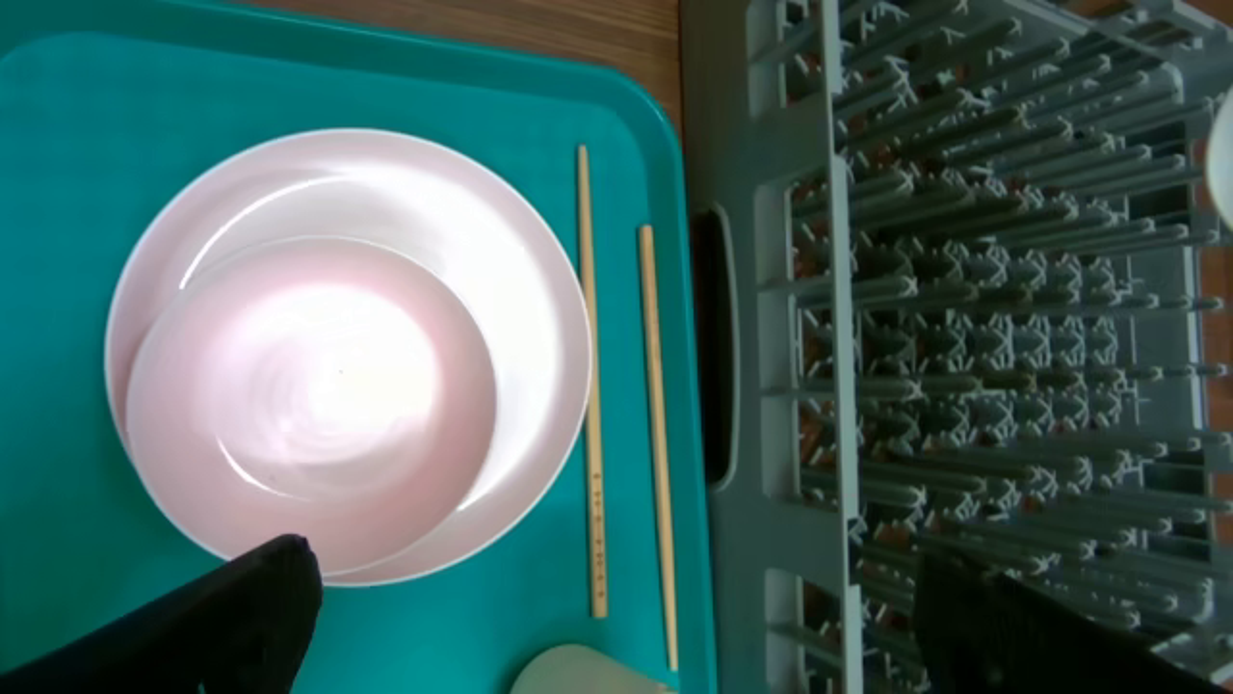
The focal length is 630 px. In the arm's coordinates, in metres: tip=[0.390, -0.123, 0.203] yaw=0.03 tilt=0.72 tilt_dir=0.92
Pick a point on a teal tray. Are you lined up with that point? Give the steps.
Teal tray: at (151, 85)
Where the gripper would land, going straight down: (391, 455)
Gap right in the image ≈ -0.094 m
Gap up in the image ≈ 0.144 m
Image right, in the arm's axes = (cos(yaw), sin(yaw)) = (cos(0.03), sin(0.03)) = (1.000, 0.030)
Image up, in the arm's axes = (-sin(yaw), cos(yaw)) = (-0.030, 1.000)
Move = gap right · image right + gap up · image up = -0.094 · (1.000, 0.030) + 0.144 · (-0.030, 1.000) = (-0.098, 0.141) m
Target = tip + move = (0.390, -0.123) + (-0.098, 0.141) = (0.292, 0.018) m
Length of the move = √((-0.098)² + 0.141²) = 0.172 m
Lined up (within 0.02 m)? 0.172 ≥ 0.02, so no
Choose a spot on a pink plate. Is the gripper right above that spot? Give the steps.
Pink plate: at (311, 407)
Where the gripper would land, going straight down: (391, 455)
Gap right in the image ≈ -0.032 m
Gap up in the image ≈ 0.020 m
Image right, in the arm's axes = (cos(yaw), sin(yaw)) = (cos(0.03), sin(0.03)) = (1.000, 0.030)
Image up, in the arm's axes = (-sin(yaw), cos(yaw)) = (-0.030, 1.000)
Move = gap right · image right + gap up · image up = -0.032 · (1.000, 0.030) + 0.020 · (-0.030, 1.000) = (-0.033, 0.019) m
Target = tip + move = (0.390, -0.123) + (-0.033, 0.019) = (0.357, -0.104) m
Length of the move = √((-0.033)² + 0.019²) = 0.038 m
Lined up (within 0.02 m)? 0.038 ≥ 0.02, so no
